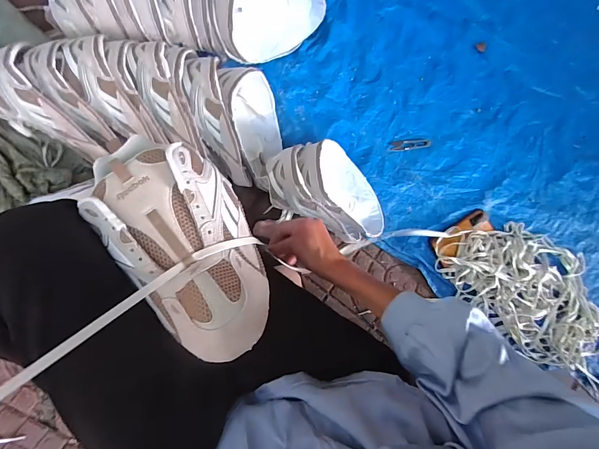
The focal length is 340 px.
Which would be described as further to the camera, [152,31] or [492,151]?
[492,151]

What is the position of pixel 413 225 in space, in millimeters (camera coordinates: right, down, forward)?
(269, 3, 799)

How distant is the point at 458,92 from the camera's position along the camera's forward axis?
85.9cm

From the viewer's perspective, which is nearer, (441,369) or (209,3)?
(441,369)

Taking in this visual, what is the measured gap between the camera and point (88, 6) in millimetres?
570

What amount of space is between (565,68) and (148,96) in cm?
105.9

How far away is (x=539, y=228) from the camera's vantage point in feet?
2.80

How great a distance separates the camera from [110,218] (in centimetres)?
31.3

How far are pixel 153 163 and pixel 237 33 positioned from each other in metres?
0.49

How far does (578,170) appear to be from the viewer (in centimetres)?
87.9

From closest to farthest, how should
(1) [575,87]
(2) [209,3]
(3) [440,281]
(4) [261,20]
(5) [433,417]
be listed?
(5) [433,417]
(2) [209,3]
(4) [261,20]
(3) [440,281]
(1) [575,87]

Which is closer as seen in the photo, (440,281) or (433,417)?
(433,417)

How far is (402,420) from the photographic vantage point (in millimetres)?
329

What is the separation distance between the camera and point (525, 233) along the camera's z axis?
83.8cm

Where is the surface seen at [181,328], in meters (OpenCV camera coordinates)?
(-0.112, 0.099, 0.321)

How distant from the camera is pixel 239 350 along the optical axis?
0.31 metres

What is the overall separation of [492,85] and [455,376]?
824 millimetres

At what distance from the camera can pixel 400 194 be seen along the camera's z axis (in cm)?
79.0

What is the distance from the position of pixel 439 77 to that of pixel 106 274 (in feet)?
2.83

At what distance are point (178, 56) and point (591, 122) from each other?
1.05 meters

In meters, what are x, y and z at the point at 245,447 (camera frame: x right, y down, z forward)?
(-0.053, 0.216, 0.329)

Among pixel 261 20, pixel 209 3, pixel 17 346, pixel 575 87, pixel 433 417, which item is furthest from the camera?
pixel 575 87

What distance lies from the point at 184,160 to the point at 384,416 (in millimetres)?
320
